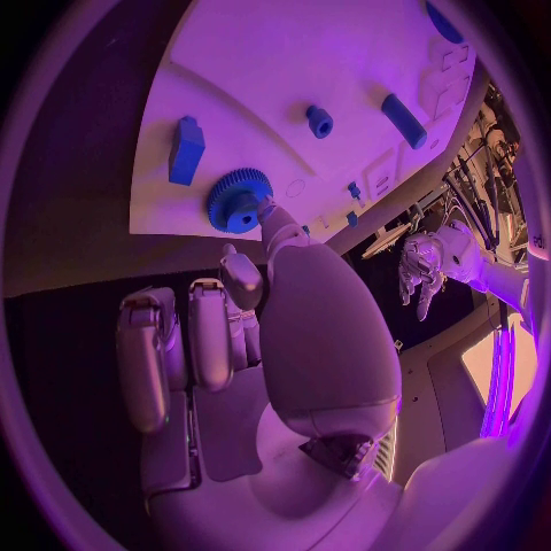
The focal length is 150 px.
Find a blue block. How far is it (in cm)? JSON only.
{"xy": [186, 149], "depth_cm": 5.4}
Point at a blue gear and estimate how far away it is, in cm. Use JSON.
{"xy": [238, 196], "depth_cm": 11.1}
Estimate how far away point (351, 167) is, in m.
0.15
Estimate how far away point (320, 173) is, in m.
0.13
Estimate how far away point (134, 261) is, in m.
0.13
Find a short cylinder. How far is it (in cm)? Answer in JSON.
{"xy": [318, 121], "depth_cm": 6.5}
